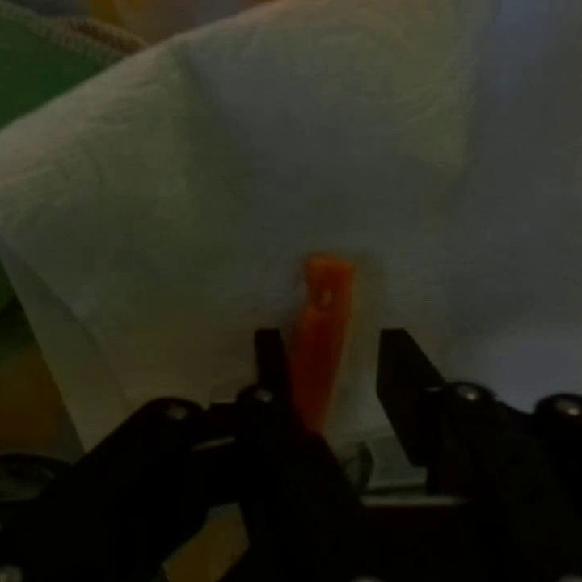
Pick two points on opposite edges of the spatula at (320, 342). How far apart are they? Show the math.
Actual span ≈ 1.4 cm
Opposite edges: (290, 336), (343, 348)
Span in the image = √((343 - 290)² + (348 - 336)²) = 54 px
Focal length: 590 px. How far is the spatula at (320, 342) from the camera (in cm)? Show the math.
Distance = focal length × actual span / span in the image = 590 × 1.4 / 54 = 15.3 cm
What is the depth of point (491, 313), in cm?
15.7
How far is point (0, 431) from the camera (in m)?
0.194
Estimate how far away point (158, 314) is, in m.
0.150
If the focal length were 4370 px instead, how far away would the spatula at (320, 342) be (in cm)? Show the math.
Distance = focal length × actual span / span in the image = 4370 × 1.4 / 54 = 113.3 cm
